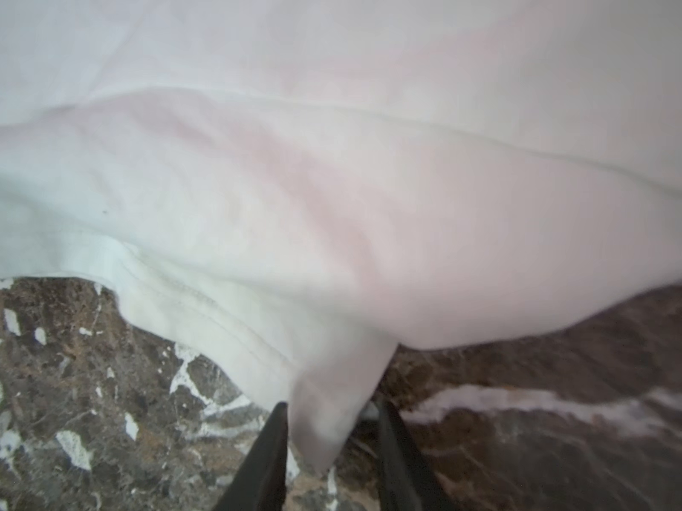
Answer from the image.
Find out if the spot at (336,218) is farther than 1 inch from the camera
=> yes
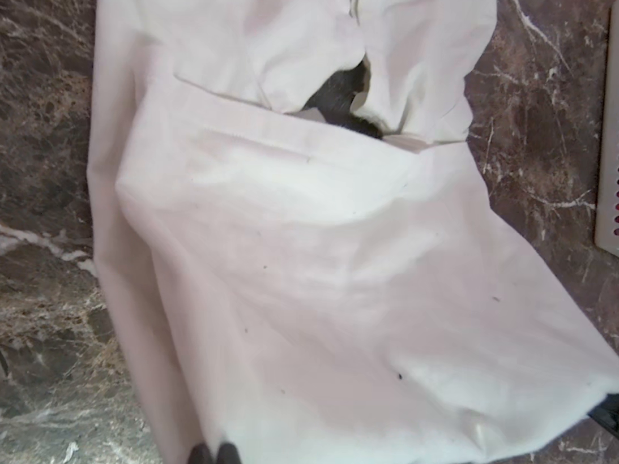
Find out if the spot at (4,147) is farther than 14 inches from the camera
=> no
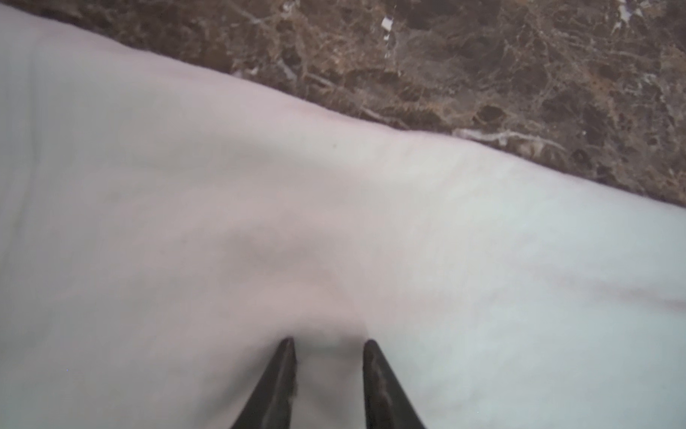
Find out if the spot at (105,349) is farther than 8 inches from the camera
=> no
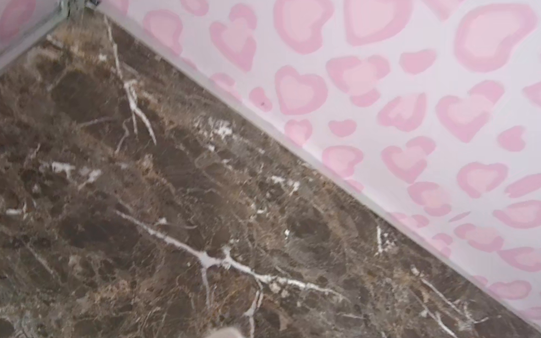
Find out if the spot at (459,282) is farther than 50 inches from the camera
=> no
